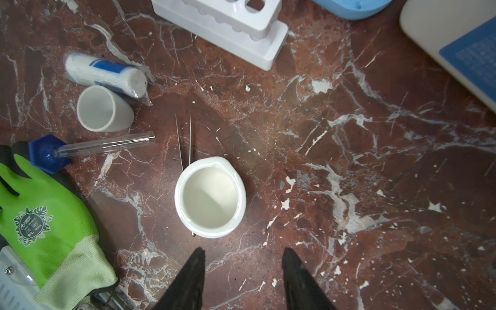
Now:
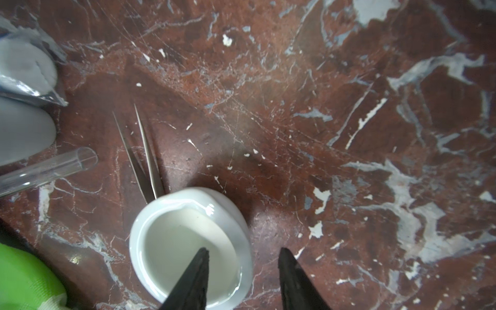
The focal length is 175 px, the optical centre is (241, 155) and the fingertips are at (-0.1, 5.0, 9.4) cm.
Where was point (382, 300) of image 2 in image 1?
[324, 259]
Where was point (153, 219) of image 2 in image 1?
[194, 172]
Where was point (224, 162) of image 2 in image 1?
[235, 153]
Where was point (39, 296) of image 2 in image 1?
[83, 232]
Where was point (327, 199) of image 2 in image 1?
[293, 184]
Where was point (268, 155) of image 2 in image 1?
[262, 152]
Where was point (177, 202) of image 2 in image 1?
[211, 162]
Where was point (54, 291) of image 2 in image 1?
[94, 231]
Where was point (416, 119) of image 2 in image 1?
[341, 144]
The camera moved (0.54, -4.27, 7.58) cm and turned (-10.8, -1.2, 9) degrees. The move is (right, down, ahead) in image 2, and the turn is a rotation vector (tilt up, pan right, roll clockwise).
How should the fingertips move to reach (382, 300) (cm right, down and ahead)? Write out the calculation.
Match in image 1: (324, 259)
Lens distortion: small
Corrected for the turn = (324, 259) rotated by (10.8, 1.2, -9) degrees = (333, 206)
Shift in y = 206 − 300 = -94 px
Pixels from centre = 206 − 155 = 51 px
Depth = (focal length × move down − pixels from centre × move ahead) / shift = (175 × (-4.27) − 51 × 7.58) / (-94) = (-747.25 − 386.58) / (-94) = -1133.83 / (-94) = 12.1 cm
Right of the camera ≈ 9.9 cm
Down from the camera ≈ 9.4 cm
From the fingertips = (right, down, depth) − fingertips = (9.9, 9.4, 12.1) − (-0.1, 5.0, 9.4) = (10.0, 4.4, 2.7) cm
Would closing now pinch that exact spot? no
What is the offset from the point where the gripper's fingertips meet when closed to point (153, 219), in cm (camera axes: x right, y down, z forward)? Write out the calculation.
Match in image 1: (194, 172)
Lens distortion: small
Corrected for the turn = (194, 172) rotated by (10.8, 1.2, -9) degrees = (199, 146)
Shift in y = 146 − 219 = -73 px
Pixels from centre = 146 − 155 = -9 px
Depth = (focal length × move down − pixels from centre × move ahead) / shift = (175 × (-4.27) − (-9) × 7.58) / (-73) = (-747.25 − (-68.22)) / (-73) = -679.03 / (-73) = 9.3 cm
Right of the camera ≈ -4.7 cm
Down from the camera ≈ 3.2 cm
From the fingertips = (right, down, depth) − fingertips = (-4.7, 3.2, 9.3) − (-0.1, 5.0, 9.4) = (-4.6, -1.8, -0.1) cm
Would closing now pinch that exact spot? maybe
